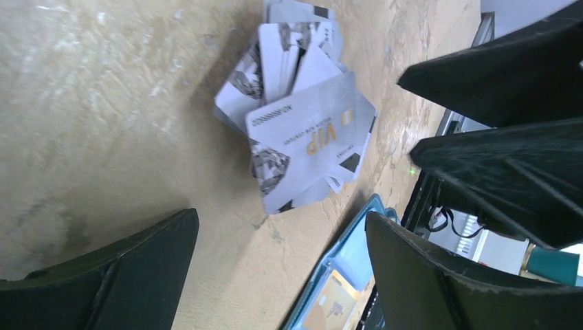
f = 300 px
closer to viewer the spot at 322,177 vs the spot at 562,256:
The spot at 322,177.
more distant: the spot at 465,41 or the spot at 417,28:
The spot at 465,41.
depth to the spot at 368,302:
38.5 cm.
